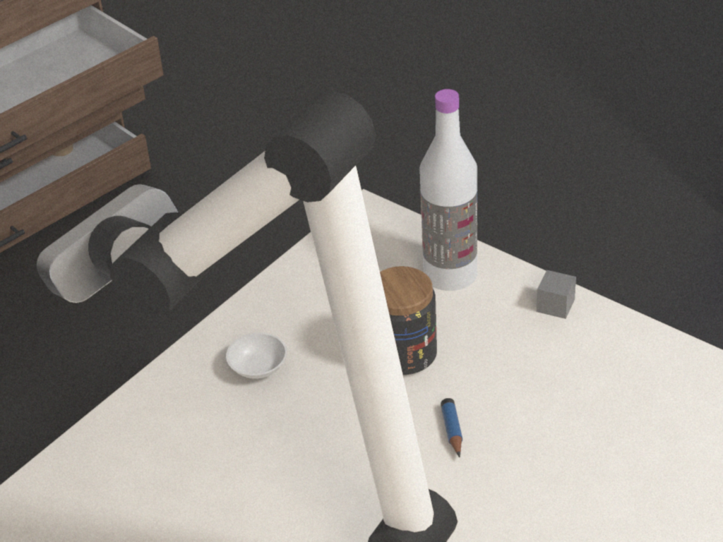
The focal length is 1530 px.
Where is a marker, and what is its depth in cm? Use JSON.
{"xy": [452, 424], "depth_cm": 191.4}
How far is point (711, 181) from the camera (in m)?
3.26
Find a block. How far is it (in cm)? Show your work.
Position in the image: (556, 294)
Edges: (551, 314), (560, 273)
Apparent size = √((560 - 551)² + (314 - 273)²) = 42 px
Real size ≈ 5.7 cm
Distance = focal length × real size / apparent size = 1530 × 5.7 / 42 = 207.6 cm
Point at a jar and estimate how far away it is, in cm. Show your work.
Position in the image: (411, 316)
Edges: (403, 266), (426, 367)
Apparent size = √((426 - 403)² + (367 - 266)²) = 104 px
Real size ≈ 13.6 cm
Distance = focal length × real size / apparent size = 1530 × 13.6 / 104 = 200.1 cm
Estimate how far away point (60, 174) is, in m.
3.38
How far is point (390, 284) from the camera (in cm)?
196.4
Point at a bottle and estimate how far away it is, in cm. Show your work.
Position in the image: (449, 202)
Edges: (420, 189), (476, 189)
Apparent size = 476 - 420 = 56 px
Real size ≈ 7.5 cm
Distance = focal length × real size / apparent size = 1530 × 7.5 / 56 = 204.9 cm
